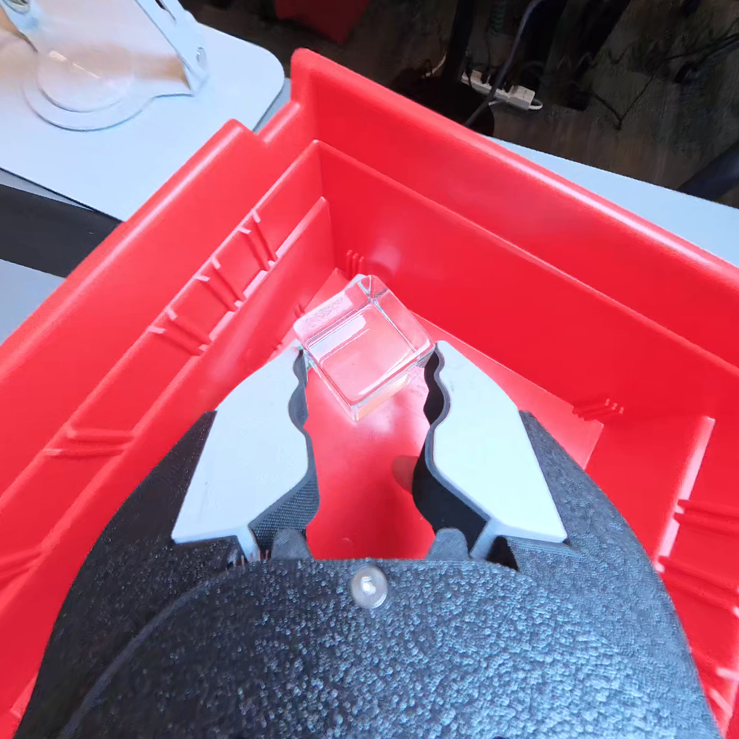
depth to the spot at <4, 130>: 205 millimeters
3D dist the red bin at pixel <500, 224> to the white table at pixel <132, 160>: 240 millimeters
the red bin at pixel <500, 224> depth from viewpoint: 110 millimeters
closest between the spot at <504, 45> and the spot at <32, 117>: The spot at <32, 117>
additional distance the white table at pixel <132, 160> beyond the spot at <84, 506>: 90 millimeters
